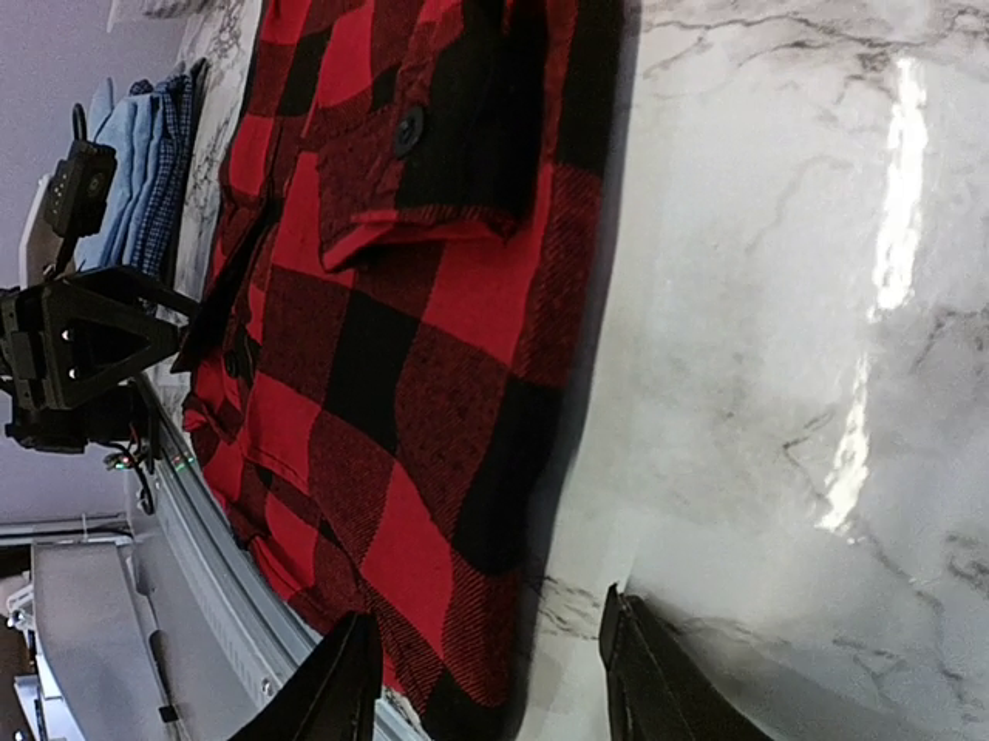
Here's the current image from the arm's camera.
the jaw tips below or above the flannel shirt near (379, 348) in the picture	below
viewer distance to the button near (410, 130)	10.6 centimetres
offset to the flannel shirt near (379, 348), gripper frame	left by 2.8 centimetres; up by 3.0 centimetres; forward by 6.8 centimetres
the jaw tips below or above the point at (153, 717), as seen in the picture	above
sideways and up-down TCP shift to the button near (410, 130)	left by 1.6 centimetres; up by 8.7 centimetres
